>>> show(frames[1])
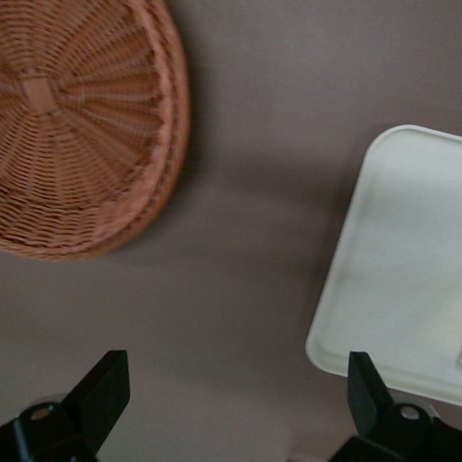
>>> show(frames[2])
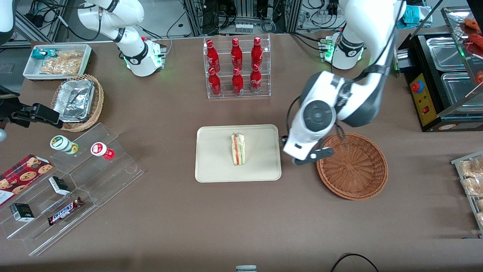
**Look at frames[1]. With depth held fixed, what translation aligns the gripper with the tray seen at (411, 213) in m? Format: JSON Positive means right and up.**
{"right_m": 0.145, "up_m": 0.042}

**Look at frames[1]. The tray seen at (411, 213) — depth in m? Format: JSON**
{"result_m": 0.346}

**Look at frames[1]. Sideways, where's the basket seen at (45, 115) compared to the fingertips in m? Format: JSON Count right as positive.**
{"right_m": -0.191}

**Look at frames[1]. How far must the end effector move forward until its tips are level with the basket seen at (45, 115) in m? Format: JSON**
{"result_m": 0.201}

